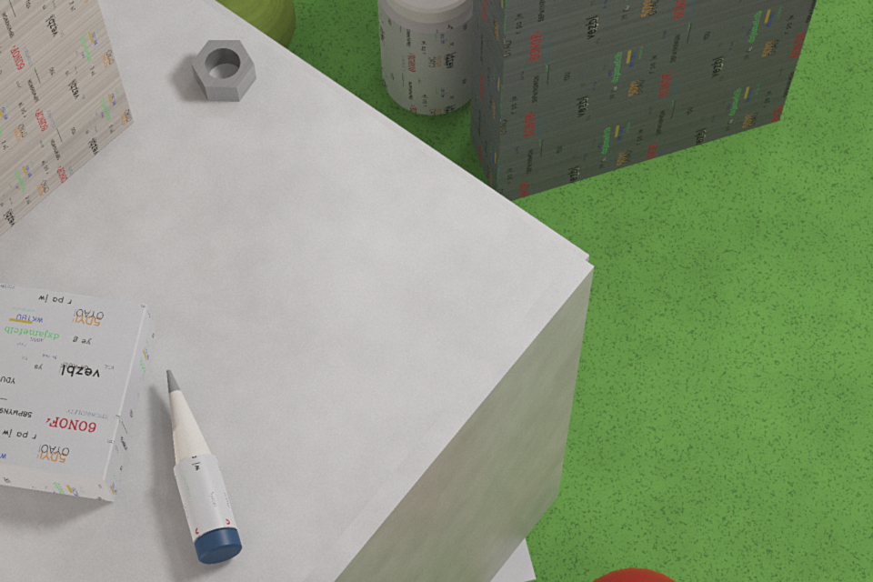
**what depth is the nut near <219, 56> at
Tell me briefly.**
Looks like 911 mm.

**the spot at <536, 496> further from lens than the marker near <201, 486>**
yes

**Say how far the marker near <201, 486> is from the nut near <219, 56>. Tell me briefly.**
I'd say 219 mm.

